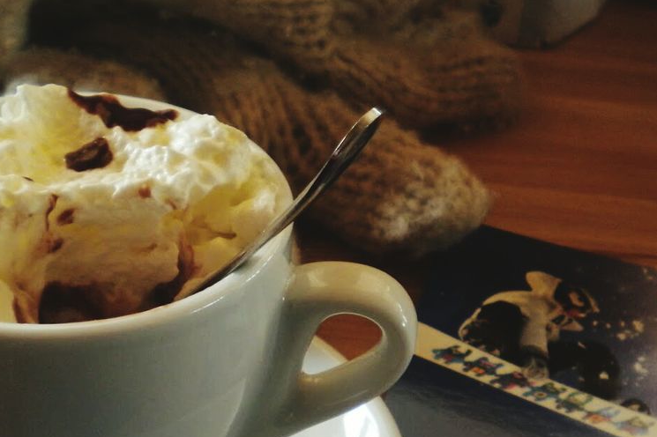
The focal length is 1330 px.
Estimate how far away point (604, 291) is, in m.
0.39
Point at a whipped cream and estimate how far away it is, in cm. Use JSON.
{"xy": [78, 211], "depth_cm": 23.9}
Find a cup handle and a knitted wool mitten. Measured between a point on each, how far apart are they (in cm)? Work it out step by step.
Cup handle: at (335, 383), depth ≈ 27.4 cm
Knitted wool mitten: at (305, 137), depth ≈ 40.1 cm
Difference in the image plane ≈ 7.0 cm
Depth difference = 40.1 − 27.4 = 12.7 cm
Straight-line distance = √(difference in the image plane² + depth difference²) = √(7.0² + 12.7²) = 14.5 cm
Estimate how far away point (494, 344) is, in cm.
35.9
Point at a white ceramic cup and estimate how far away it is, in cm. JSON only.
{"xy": [94, 388], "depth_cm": 22.7}
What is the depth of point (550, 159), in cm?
45.6
